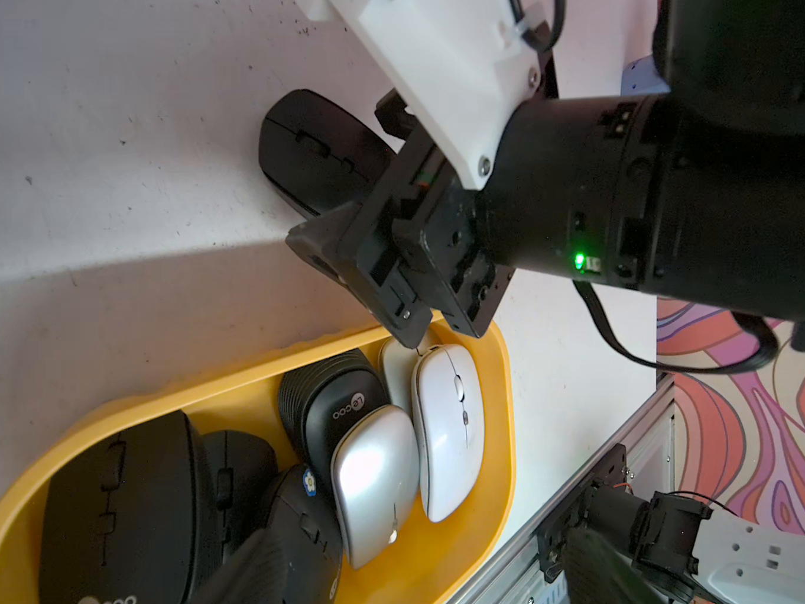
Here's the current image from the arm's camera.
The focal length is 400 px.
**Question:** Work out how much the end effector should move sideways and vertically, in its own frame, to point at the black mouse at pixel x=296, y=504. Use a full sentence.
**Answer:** The gripper should go 6.0 centimetres to the left and 6.8 centimetres down.

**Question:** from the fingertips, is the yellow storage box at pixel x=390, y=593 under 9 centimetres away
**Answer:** no

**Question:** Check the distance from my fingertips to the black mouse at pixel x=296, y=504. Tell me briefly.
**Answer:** 11.6 centimetres away.

